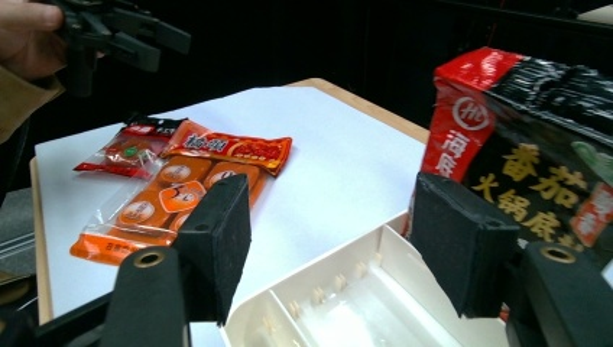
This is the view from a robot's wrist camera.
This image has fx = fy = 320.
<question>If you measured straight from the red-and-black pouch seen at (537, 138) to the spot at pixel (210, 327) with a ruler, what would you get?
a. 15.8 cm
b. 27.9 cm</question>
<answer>b</answer>
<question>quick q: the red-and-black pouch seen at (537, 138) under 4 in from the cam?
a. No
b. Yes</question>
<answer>a</answer>
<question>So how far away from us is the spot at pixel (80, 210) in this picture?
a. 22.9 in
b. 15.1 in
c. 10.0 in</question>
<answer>b</answer>
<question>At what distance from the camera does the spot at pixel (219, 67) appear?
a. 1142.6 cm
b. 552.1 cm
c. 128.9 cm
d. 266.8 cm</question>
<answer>c</answer>
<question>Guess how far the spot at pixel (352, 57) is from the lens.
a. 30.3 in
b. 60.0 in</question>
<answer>b</answer>
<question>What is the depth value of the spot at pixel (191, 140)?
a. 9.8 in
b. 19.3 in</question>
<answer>b</answer>
